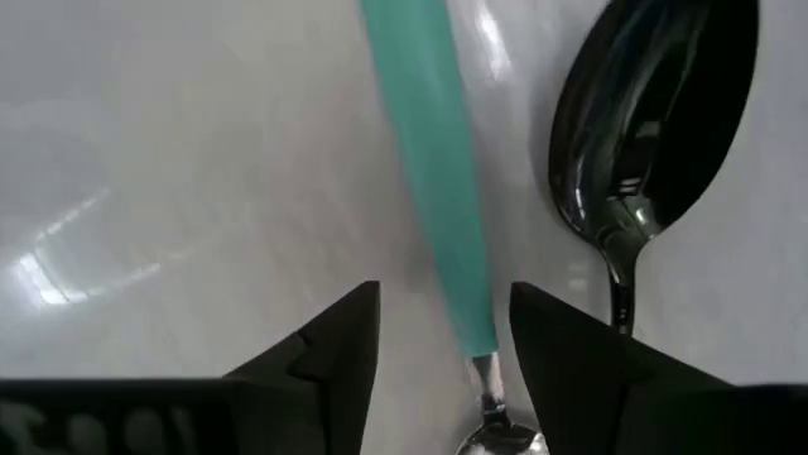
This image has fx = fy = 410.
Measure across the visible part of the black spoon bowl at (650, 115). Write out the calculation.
True span ≈ 4.4 cm
Edge pixels: (559, 101), (712, 178)
Span in the image = √((712 − 559)² + (178 − 101)²) = 171 px
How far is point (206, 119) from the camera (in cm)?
11.3
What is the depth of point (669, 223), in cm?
10.7
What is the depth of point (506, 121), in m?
0.109
